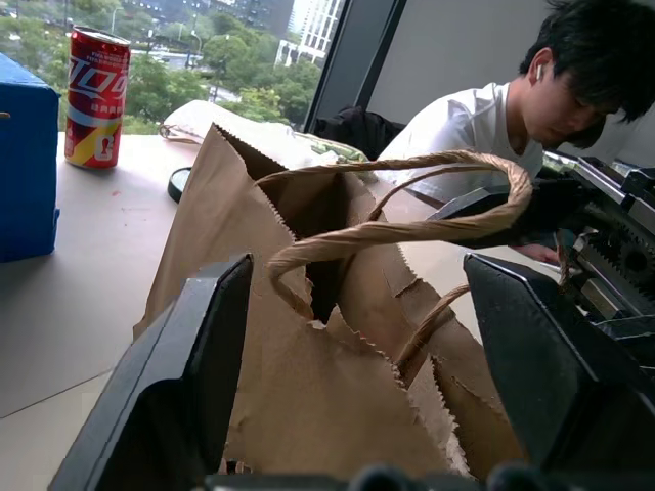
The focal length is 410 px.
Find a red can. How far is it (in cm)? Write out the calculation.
Position in the image: (95, 97)
Opposite edges: (94, 168), (100, 32)
Size in pixels = sqrt((100 - 94)^2 + (168 - 32)^2) = 136 px
Physical size ≈ 14.1 cm
Depth = focal length * physical size / size in pixels = 410 * 14.1 / 136 = 42.5 cm
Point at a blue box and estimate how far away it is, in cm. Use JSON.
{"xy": [26, 169], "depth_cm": 26.1}
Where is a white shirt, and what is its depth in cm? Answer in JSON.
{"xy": [466, 127], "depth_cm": 88.3}
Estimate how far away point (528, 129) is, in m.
0.876
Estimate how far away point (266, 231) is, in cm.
15.9
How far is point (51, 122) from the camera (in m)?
0.262
